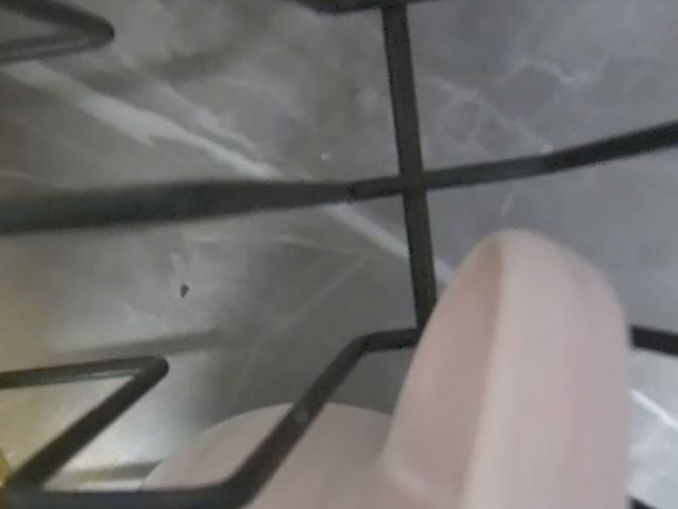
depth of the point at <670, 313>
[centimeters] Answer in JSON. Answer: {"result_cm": 14.4}
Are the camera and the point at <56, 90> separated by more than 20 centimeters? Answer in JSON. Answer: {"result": false}
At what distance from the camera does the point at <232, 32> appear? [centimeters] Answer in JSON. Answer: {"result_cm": 13.9}
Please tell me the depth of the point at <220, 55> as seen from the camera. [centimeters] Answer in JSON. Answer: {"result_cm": 13.9}
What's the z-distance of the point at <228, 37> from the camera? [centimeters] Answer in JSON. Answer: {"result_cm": 13.9}
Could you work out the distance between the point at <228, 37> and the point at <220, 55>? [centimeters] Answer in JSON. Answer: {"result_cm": 0.3}
